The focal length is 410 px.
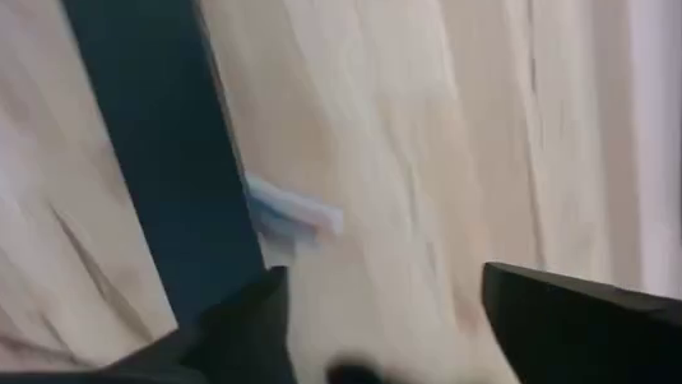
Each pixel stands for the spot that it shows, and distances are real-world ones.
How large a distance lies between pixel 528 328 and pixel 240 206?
0.473 ft

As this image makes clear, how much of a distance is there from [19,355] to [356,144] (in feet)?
0.775

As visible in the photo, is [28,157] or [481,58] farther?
[481,58]

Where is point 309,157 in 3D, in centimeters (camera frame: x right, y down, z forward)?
(-1.9, -2.0, 25.2)

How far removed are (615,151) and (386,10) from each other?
7.80 inches

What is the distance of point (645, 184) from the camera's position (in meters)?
0.314

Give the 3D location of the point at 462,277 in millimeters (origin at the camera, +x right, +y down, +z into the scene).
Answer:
(87, 62, 296)

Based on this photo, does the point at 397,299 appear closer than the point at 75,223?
No

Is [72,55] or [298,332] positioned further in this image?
[298,332]

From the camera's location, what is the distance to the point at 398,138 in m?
0.261

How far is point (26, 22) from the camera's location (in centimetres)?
20.5

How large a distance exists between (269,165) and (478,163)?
0.453 feet

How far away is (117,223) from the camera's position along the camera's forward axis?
0.774 ft

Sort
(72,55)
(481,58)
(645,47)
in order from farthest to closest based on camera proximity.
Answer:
(645,47) > (481,58) > (72,55)

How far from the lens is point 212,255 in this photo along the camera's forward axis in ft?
0.668

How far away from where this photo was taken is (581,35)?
0.273m

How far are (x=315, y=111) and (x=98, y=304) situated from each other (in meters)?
0.173

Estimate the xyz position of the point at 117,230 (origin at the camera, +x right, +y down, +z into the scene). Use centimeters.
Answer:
(-12.8, 2.2, 23.7)

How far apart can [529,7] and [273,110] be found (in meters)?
0.172

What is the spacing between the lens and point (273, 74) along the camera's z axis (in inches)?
9.30

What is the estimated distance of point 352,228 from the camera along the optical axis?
0.269m

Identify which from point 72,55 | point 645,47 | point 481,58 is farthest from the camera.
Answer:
point 645,47

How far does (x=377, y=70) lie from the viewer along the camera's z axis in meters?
0.248
